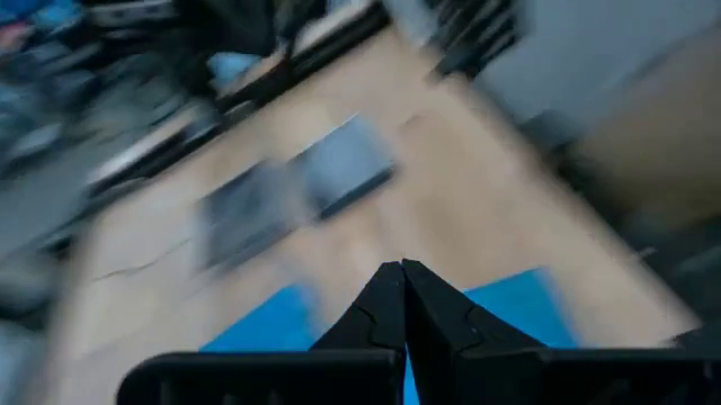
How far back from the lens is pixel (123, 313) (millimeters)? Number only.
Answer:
529
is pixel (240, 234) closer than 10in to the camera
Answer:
Nope
